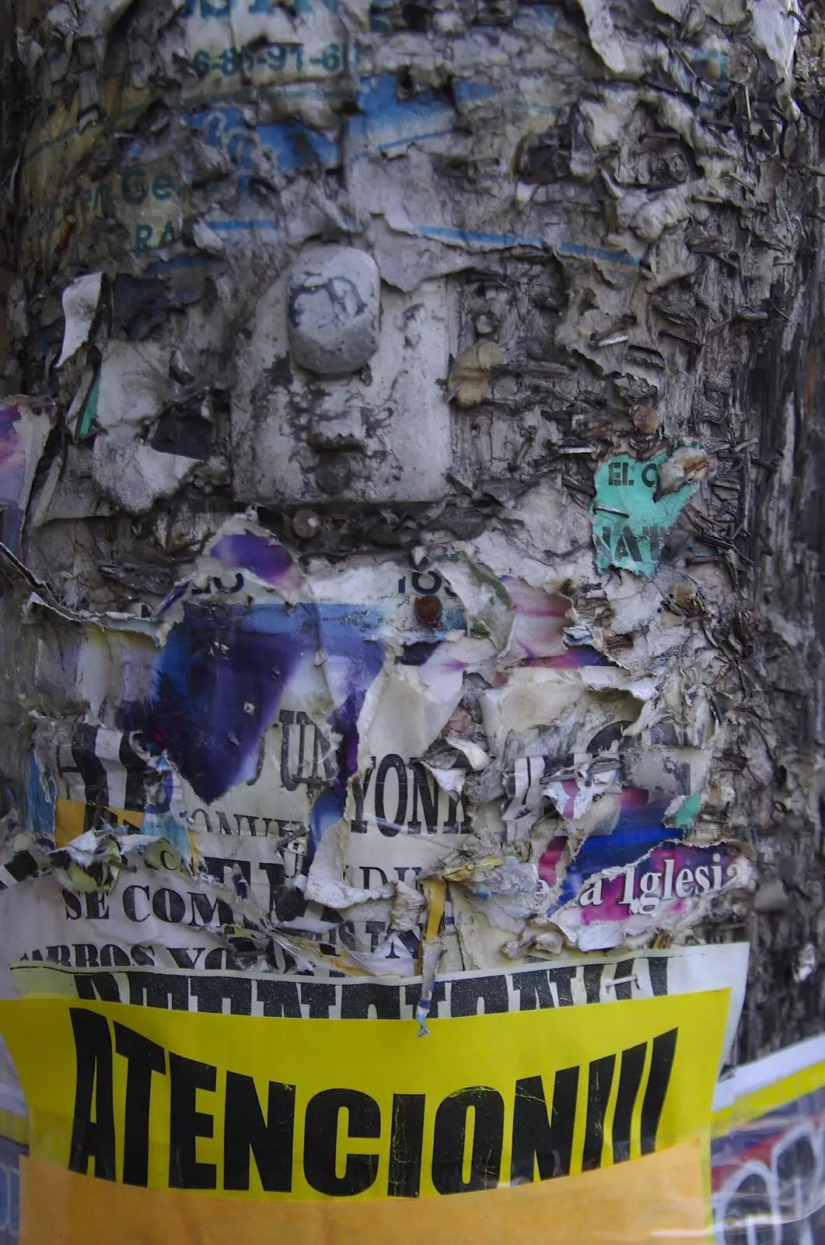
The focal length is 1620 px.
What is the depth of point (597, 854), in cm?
49.4
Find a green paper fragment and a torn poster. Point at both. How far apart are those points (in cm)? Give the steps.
Green paper fragment: pixel (632, 514), depth ≈ 49.7 cm
Torn poster: pixel (370, 775), depth ≈ 48.5 cm
Gap in the image plane ≈ 11.2 cm
Depth gap = 49.7 − 48.5 = 1.2 cm
Distance = √(gap in the image plane² + depth gap²) = √(11.2² + 1.2²) = 11.3 cm
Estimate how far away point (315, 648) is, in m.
0.486
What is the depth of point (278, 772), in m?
0.489
